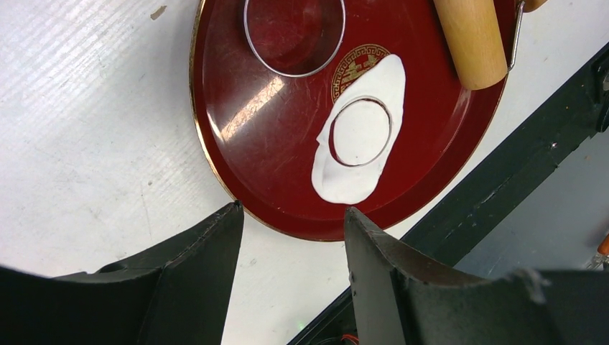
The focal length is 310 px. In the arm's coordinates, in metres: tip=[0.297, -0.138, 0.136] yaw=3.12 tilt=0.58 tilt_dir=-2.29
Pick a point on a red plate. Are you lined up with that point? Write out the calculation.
Red plate: pixel (261, 109)
Going straight down, the gripper lands at: (239, 135)
Error right in the picture ≈ 0.020 m
Error up in the picture ≈ 0.019 m
Picture right, in the arm's axes = (cos(yaw), sin(yaw)) = (cos(3.12), sin(3.12)) = (-1.000, 0.022)
Picture up, in the arm's axes = (-sin(yaw), cos(yaw)) = (-0.022, -1.000)
Move = error right · picture right + error up · picture up = 0.020 · (-1.000, 0.022) + 0.019 · (-0.022, -1.000) = (-0.020, -0.019) m
New position = tip + move = (0.297, -0.138) + (-0.020, -0.019) = (0.277, -0.157) m
Length of the move = √((-0.020)² + (-0.019)²) = 0.028 m
Lined up (within 0.02 m)? 0.028 ≥ 0.02, so no
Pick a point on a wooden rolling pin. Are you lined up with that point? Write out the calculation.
Wooden rolling pin: pixel (468, 16)
Going straight down, the gripper lands at: (239, 135)
Error right in the picture ≈ 0.183 m
Error up in the picture ≈ 0.089 m
Picture right, in the arm's axes = (cos(yaw), sin(yaw)) = (cos(3.12), sin(3.12)) = (-1.000, 0.022)
Picture up, in the arm's axes = (-sin(yaw), cos(yaw)) = (-0.022, -1.000)
Move = error right · picture right + error up · picture up = 0.183 · (-1.000, 0.022) + 0.089 · (-0.022, -1.000) = (-0.185, -0.085) m
New position = tip + move = (0.297, -0.138) + (-0.185, -0.085) = (0.112, -0.223) m
Length of the move = √((-0.185)² + (-0.085)²) = 0.204 m
Lined up (within 0.02 m)? 0.204 ≥ 0.02, so no
